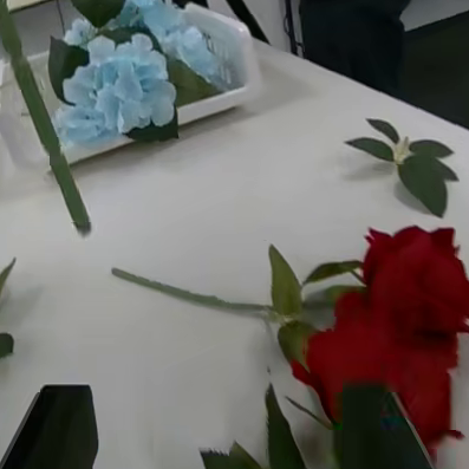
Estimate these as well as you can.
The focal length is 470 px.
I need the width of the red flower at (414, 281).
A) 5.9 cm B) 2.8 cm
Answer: A
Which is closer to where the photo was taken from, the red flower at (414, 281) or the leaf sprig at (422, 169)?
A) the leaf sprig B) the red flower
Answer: B
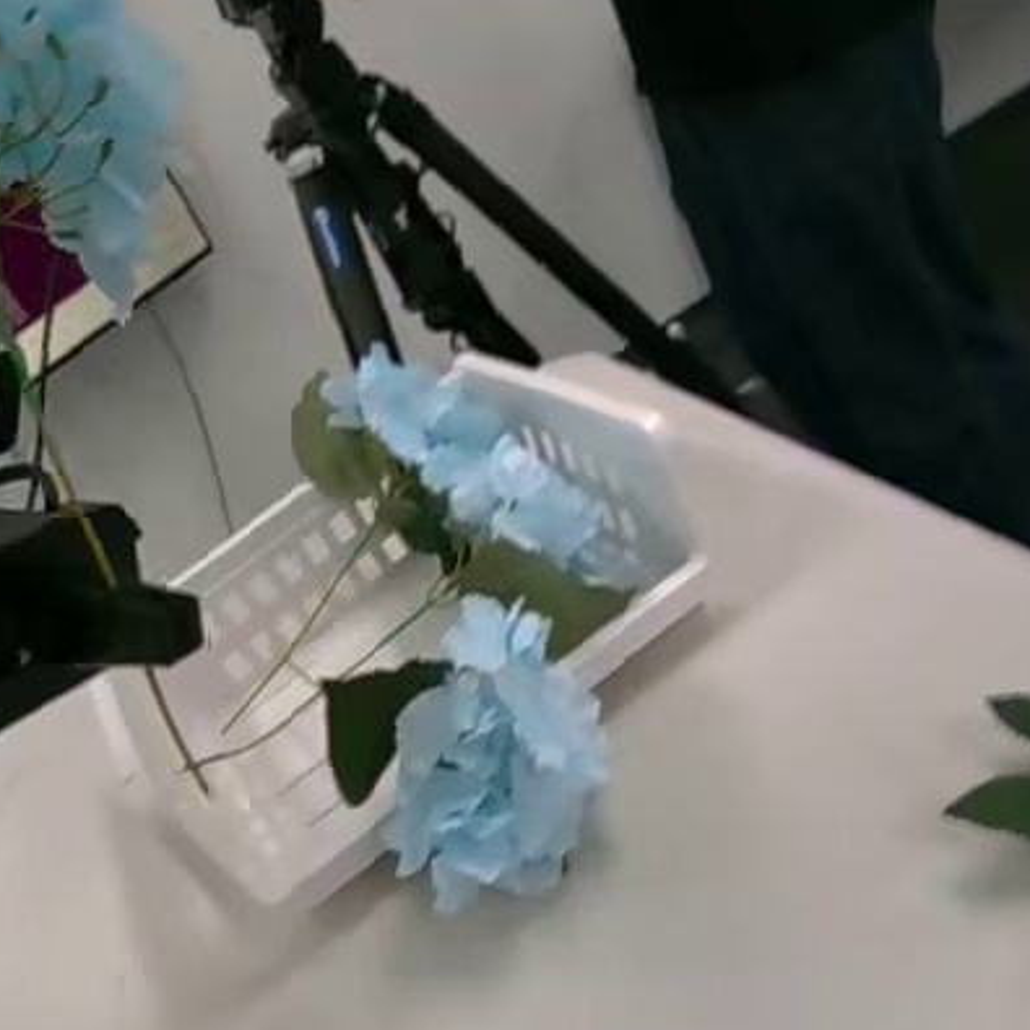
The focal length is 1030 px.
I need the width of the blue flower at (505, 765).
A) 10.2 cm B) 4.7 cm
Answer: A
